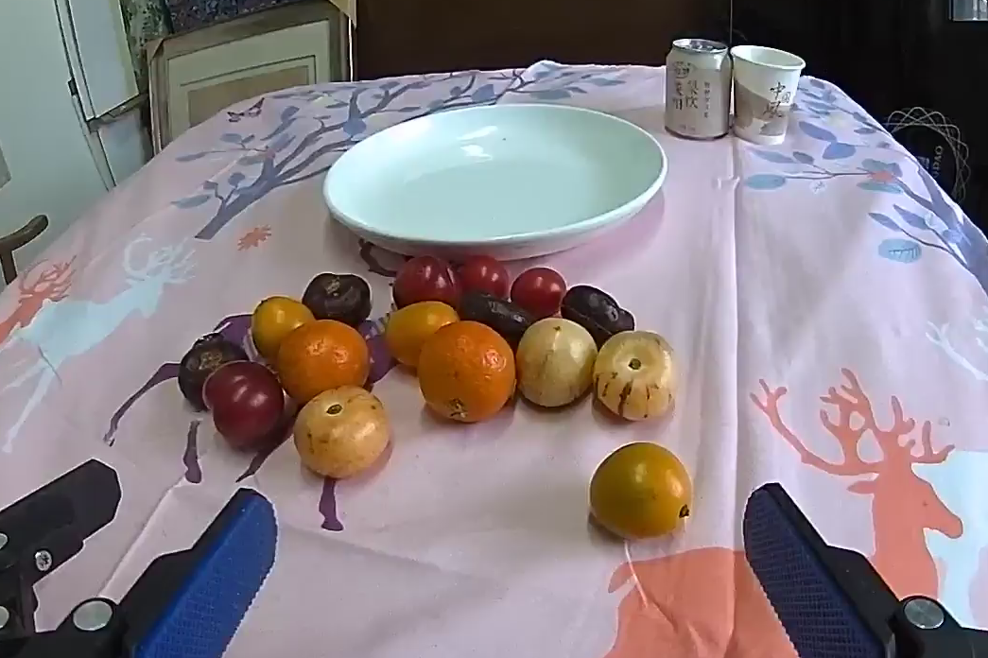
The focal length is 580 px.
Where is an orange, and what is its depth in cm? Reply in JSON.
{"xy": [464, 368], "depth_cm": 25.0}
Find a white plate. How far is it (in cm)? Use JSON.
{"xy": [480, 180], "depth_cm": 46.3}
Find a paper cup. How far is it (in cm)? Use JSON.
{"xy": [764, 74], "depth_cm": 45.5}
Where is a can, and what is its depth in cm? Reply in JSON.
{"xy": [696, 60], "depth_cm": 47.8}
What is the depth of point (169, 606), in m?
0.067
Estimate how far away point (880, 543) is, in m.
0.194
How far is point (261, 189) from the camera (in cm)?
50.5
